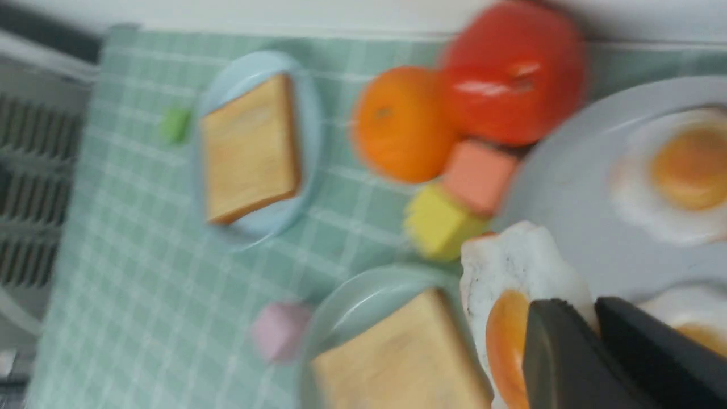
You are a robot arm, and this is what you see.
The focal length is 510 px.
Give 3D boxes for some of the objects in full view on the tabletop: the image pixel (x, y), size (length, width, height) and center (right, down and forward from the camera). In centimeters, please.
- yellow block: [438, 226]; [3.9, 3.8, 3.6]; [5.4, 1.3, 33.2] cm
- pink block: [278, 331]; [4.2, 3.9, 3.8]; [-5.6, 10.0, 40.9] cm

